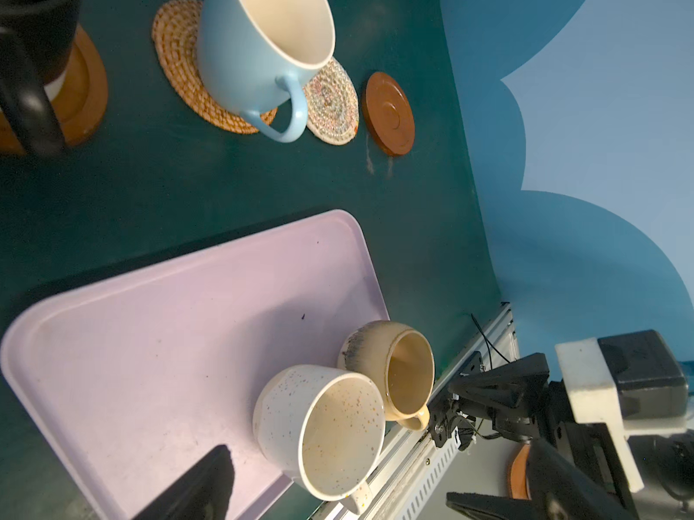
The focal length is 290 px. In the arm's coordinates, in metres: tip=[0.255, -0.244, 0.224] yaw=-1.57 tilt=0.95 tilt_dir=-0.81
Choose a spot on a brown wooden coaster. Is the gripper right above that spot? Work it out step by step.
Brown wooden coaster: at (386, 109)
Spot straight below the gripper: (192, 379)
Error right in the image ≈ 0.220 m
Error up in the image ≈ 0.336 m
Image right, in the arm's axes = (cos(yaw), sin(yaw)) = (cos(-1.57), sin(-1.57)) = (0.001, -1.000)
Image up, in the arm's axes = (-sin(yaw), cos(yaw)) = (1.000, 0.001)
Move = error right × image right + error up × image up = 0.220 × (0.001, -1.000) + 0.336 × (1.000, 0.001) = (0.336, -0.220) m
Target = tip + move = (0.255, -0.244) + (0.336, -0.220) = (0.591, -0.464) m
Length of the move = √(0.336² + (-0.220)²) = 0.402 m
Lined up (within 0.02 m)? 0.402 ≥ 0.02, so no
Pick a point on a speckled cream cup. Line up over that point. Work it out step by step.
Speckled cream cup: at (293, 421)
Spot straight below the gripper: (192, 379)
Error right in the image ≈ 0.049 m
Error up in the image ≈ -0.026 m
Image right, in the arm's axes = (cos(yaw), sin(yaw)) = (cos(-1.57), sin(-1.57)) = (0.001, -1.000)
Image up, in the arm's axes = (-sin(yaw), cos(yaw)) = (1.000, 0.001)
Move = error right × image right + error up × image up = 0.049 × (0.001, -1.000) + (-0.026) × (1.000, 0.001) = (-0.026, -0.049) m
Target = tip + move = (0.255, -0.244) + (-0.026, -0.049) = (0.229, -0.293) m
Length of the move = √((-0.026)² + (-0.049)²) = 0.055 m
Lined up to begin with (within 0.02 m)? 0.055 ≥ 0.02, so no
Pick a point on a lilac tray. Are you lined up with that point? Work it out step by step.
Lilac tray: at (140, 362)
Spot straight below the gripper: (192, 379)
Error right in the image ≈ -0.035 m
Error up in the image ≈ 0.017 m
Image right, in the arm's axes = (cos(yaw), sin(yaw)) = (cos(-1.57), sin(-1.57)) = (0.001, -1.000)
Image up, in the arm's axes = (-sin(yaw), cos(yaw)) = (1.000, 0.001)
Move = error right × image right + error up × image up = -0.035 × (0.001, -1.000) + 0.017 × (1.000, 0.001) = (0.017, 0.035) m
Target = tip + move = (0.255, -0.244) + (0.017, 0.035) = (0.272, -0.209) m
Length of the move = √(0.017² + 0.035²) = 0.039 m
Lined up (within 0.02 m)? 0.039 ≥ 0.02, so no
